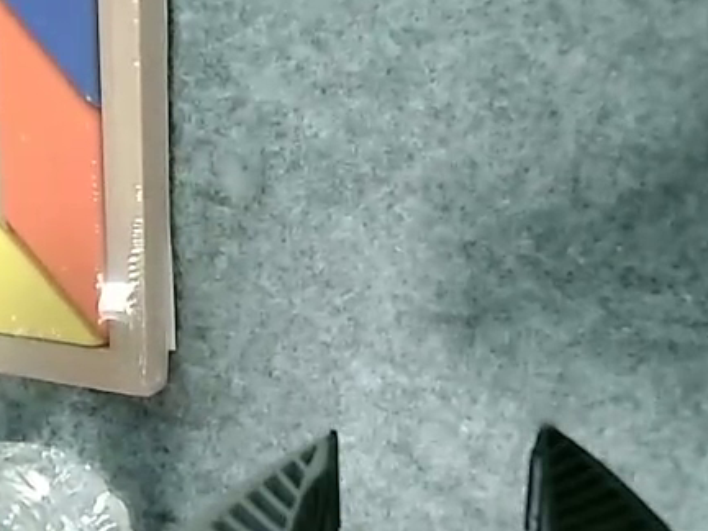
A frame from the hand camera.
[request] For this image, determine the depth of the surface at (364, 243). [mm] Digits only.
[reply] 150
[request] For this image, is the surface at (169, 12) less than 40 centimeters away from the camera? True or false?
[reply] True.
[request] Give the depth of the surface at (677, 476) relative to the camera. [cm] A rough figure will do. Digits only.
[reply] 14
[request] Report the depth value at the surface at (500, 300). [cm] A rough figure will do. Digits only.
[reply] 14
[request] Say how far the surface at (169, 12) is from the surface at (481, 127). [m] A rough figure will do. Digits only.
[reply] 0.07
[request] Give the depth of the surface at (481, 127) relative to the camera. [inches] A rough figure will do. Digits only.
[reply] 6
